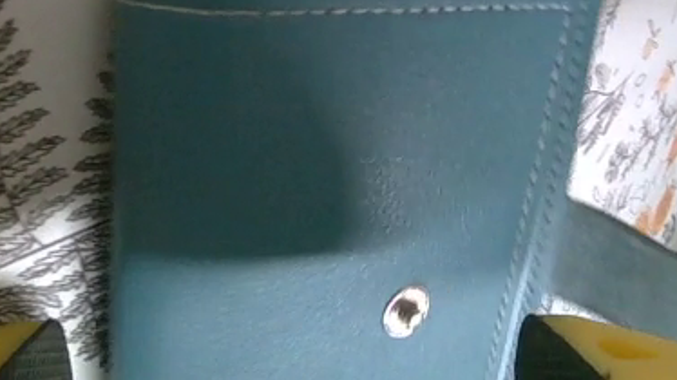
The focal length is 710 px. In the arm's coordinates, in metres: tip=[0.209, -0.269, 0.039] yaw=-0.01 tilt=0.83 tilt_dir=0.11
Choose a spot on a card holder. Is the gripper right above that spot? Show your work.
Card holder: at (346, 218)
Where the gripper would land: (256, 326)
Error right in the picture: about 0.013 m
Error up in the picture: about 0.014 m
Picture right, in the arm's axes = (cos(yaw), sin(yaw)) = (cos(-0.01), sin(-0.01)) = (1.000, -0.010)
Picture up, in the arm's axes = (-sin(yaw), cos(yaw)) = (0.010, 1.000)
Move = error right * picture right + error up * picture up = 0.013 * (1.000, -0.010) + 0.014 * (0.010, 1.000) = (0.013, 0.014) m
Target = tip + move = (0.209, -0.269) + (0.013, 0.014) = (0.222, -0.255) m
Distance to move = sqrt(0.013^2 + 0.014^2) = 0.019 m
Lined up (within 0.02 m)? 0.019 < 0.02, so yes
